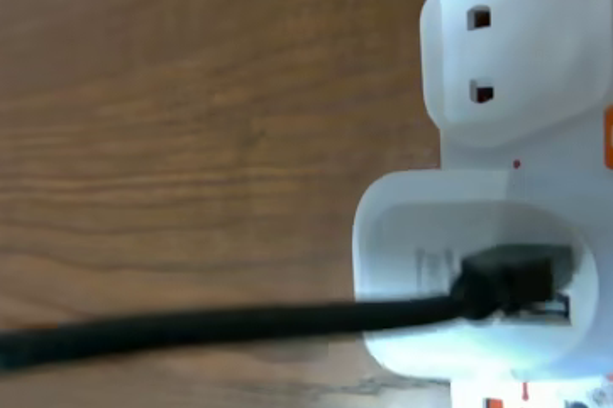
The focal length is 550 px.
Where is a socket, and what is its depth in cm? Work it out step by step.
Pixel: (585, 51)
Opposite edges: (422, 53), (612, 53)
Size in pixels = 612 − 422 = 190 px
Real size ≈ 4.7 cm
Distance from the camera = focal length × real size ÷ size in pixels = 550 × 4.7 ÷ 190 = 13.6 cm
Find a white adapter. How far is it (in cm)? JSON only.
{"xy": [612, 271], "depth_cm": 11.0}
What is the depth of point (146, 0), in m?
0.22
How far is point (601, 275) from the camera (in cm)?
11.0
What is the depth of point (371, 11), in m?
0.18
